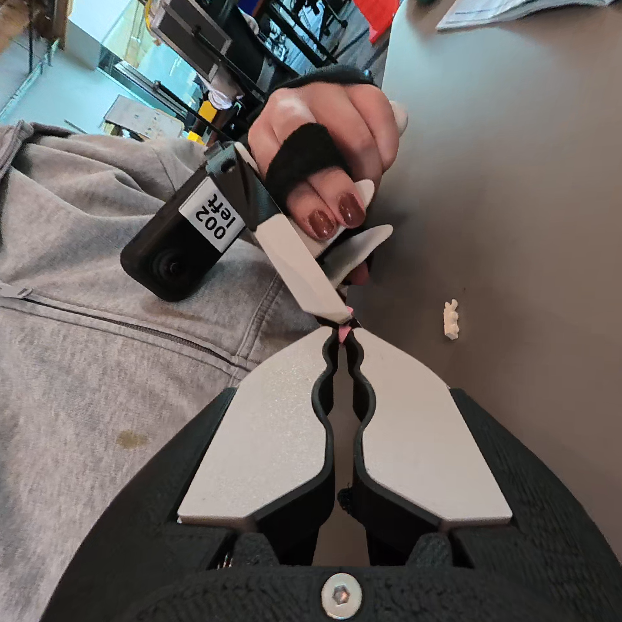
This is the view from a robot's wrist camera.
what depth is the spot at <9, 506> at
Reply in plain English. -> The spot at <9, 506> sits about 0.181 meters away.
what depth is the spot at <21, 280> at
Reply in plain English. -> The spot at <21, 280> sits about 0.249 meters away.
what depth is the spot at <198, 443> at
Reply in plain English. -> The spot at <198, 443> sits about 0.079 meters away.
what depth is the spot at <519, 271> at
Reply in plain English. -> The spot at <519, 271> sits about 0.169 meters away.
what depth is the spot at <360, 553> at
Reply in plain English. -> The spot at <360, 553> sits about 0.168 meters away.
